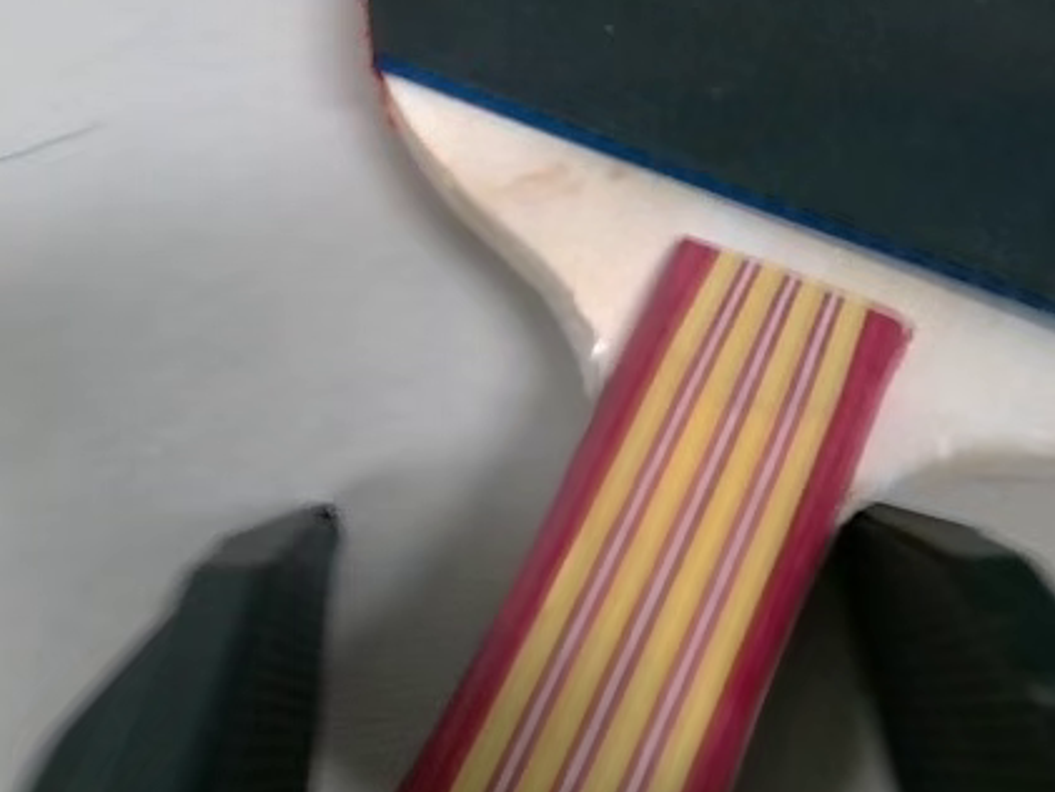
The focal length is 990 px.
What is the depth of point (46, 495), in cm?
11.4
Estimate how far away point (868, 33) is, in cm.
12.5
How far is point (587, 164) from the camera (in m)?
0.121
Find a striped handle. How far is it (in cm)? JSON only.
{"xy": [657, 597], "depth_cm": 8.7}
